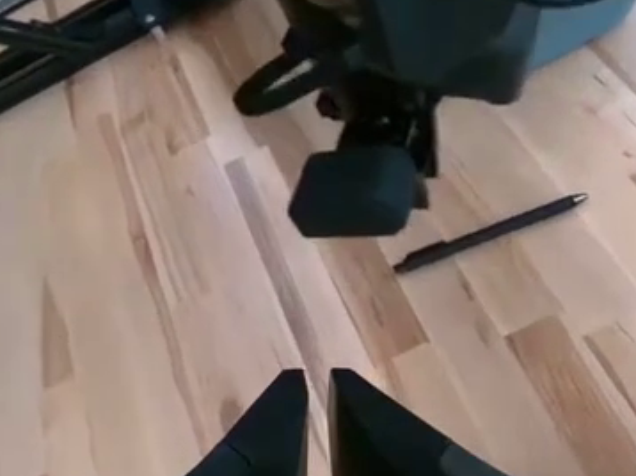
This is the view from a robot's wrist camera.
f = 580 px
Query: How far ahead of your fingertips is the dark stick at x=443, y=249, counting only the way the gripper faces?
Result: That'd be 31.7 cm.
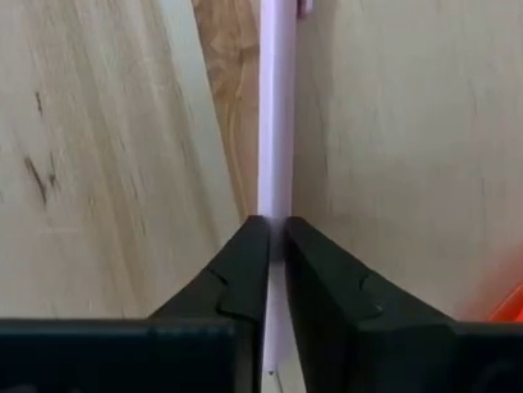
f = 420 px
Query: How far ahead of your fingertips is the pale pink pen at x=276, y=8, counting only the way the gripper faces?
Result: That'd be 1.6 cm.
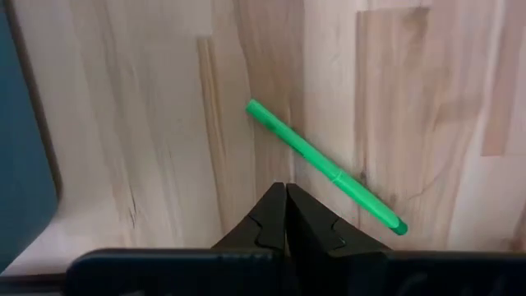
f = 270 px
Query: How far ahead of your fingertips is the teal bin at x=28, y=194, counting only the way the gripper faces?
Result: That'd be 5.1 cm.
